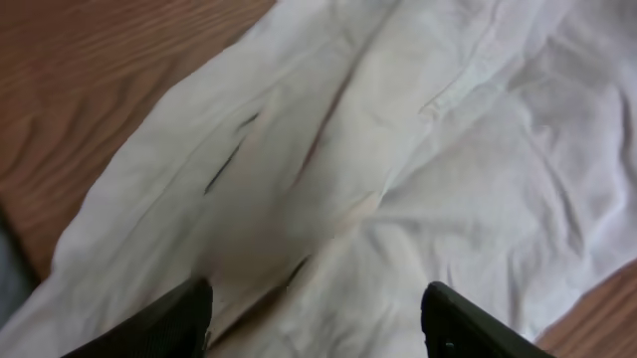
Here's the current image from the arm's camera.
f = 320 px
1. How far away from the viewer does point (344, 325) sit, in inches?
8.3 in
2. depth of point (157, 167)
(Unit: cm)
20.8 cm
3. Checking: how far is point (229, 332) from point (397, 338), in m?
0.111 m
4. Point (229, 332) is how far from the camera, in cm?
20.3 cm
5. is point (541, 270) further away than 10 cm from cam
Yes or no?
yes
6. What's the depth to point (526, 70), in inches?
9.5 in
